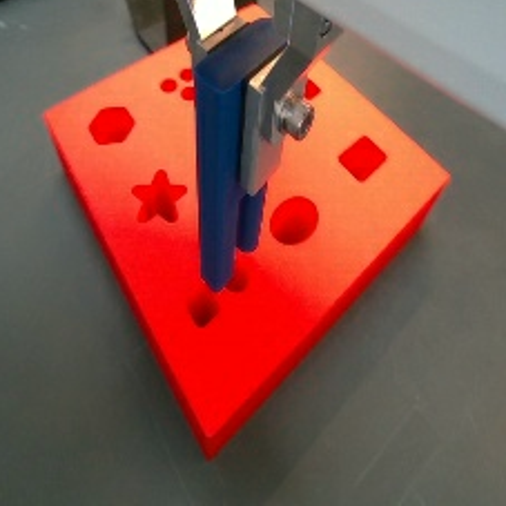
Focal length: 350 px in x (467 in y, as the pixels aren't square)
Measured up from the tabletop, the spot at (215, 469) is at 0.000 m.
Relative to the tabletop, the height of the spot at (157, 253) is 0.049 m.
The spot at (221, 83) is 0.167 m above the tabletop.
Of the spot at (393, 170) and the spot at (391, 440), the spot at (391, 440) is lower.
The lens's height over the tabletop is 0.238 m.
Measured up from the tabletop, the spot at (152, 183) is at 0.049 m.
